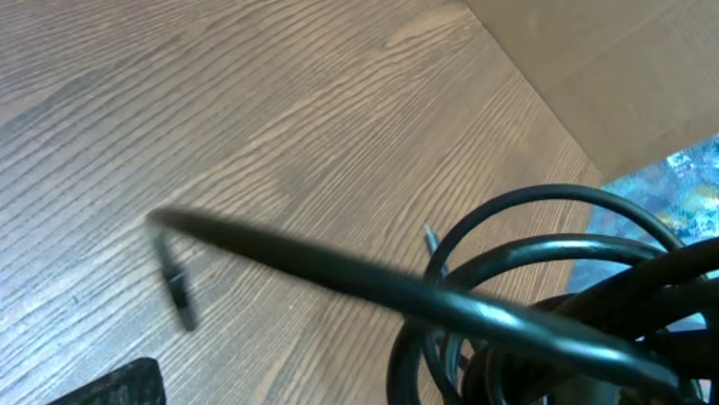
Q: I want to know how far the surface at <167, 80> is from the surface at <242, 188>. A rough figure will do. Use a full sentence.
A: The segment joining the surface at <167, 80> and the surface at <242, 188> has a length of 12 cm.
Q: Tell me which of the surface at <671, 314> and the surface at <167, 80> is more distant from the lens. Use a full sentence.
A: In terms of distance to the camera, between the surface at <671, 314> and the surface at <167, 80> the larger belongs to the surface at <167, 80>.
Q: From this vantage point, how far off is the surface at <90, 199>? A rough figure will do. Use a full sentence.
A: The surface at <90, 199> sits 37 cm from the camera.
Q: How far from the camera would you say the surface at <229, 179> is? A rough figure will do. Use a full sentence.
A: Looking through the camera, the surface at <229, 179> is about 44 cm away.
